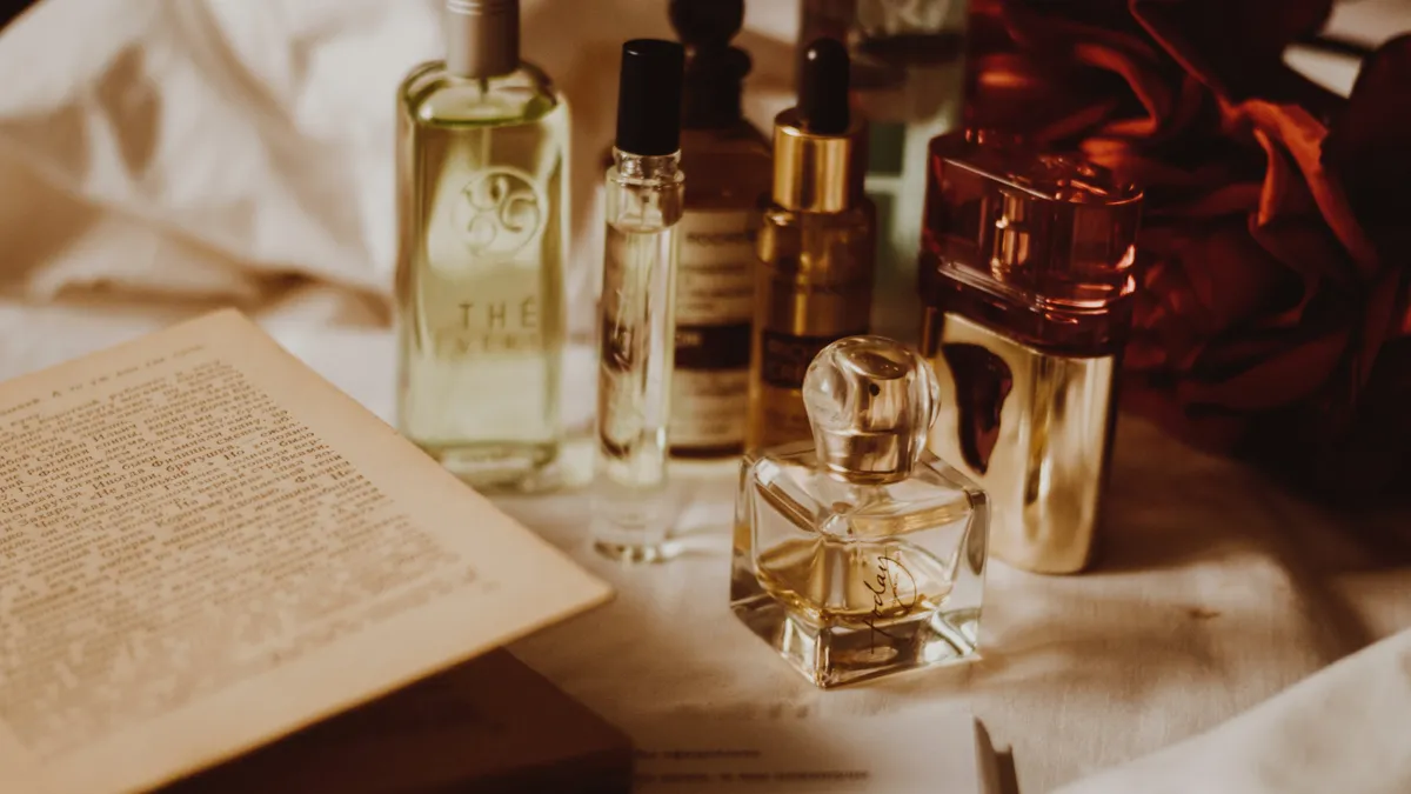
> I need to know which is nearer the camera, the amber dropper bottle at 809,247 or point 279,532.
point 279,532
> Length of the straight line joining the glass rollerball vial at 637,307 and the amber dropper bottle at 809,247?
5.3 cm
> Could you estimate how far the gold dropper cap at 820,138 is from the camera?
66.3 cm
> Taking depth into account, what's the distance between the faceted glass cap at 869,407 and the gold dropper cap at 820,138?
9.1 cm
